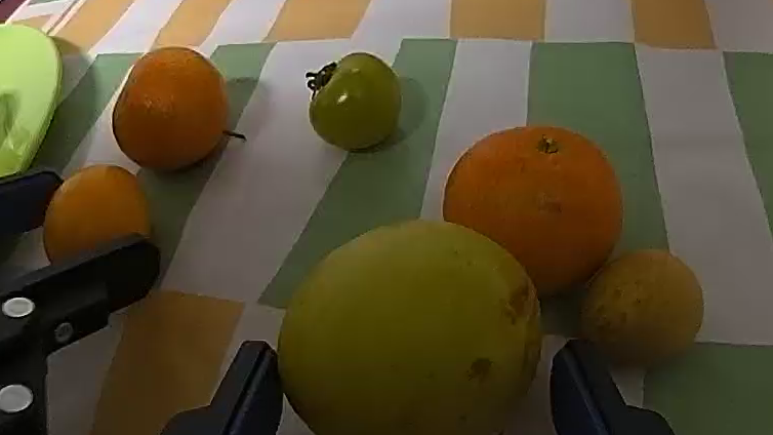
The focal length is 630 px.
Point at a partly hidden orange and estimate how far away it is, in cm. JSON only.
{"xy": [535, 188], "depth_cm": 13.1}
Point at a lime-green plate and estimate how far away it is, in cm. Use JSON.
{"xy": [10, 64], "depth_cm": 24.8}
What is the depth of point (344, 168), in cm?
19.0
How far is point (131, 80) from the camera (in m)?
0.19
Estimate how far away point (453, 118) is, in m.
0.20
